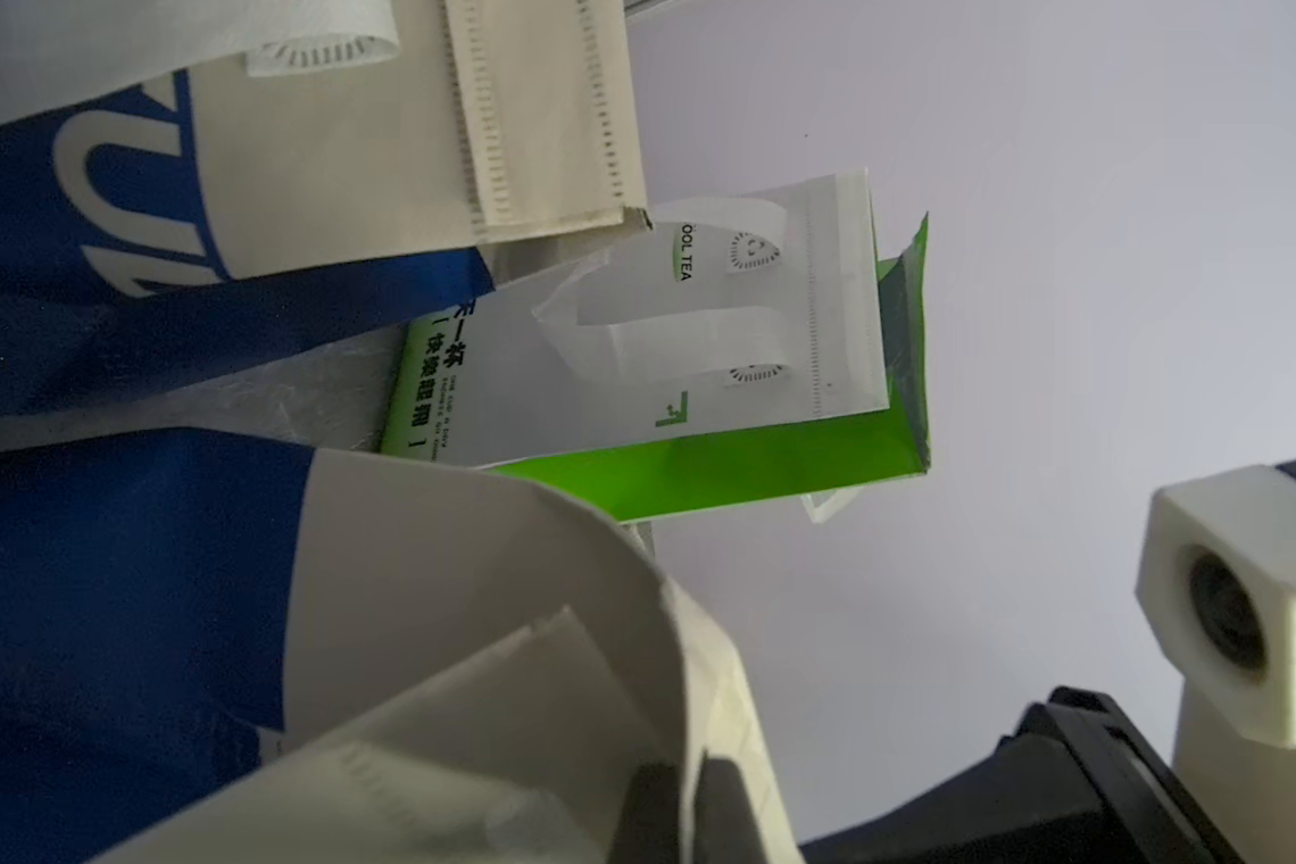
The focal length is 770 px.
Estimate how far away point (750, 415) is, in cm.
32.4
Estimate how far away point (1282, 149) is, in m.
0.581
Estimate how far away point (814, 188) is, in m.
0.359
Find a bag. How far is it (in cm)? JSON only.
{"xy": [689, 372], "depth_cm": 31.3}
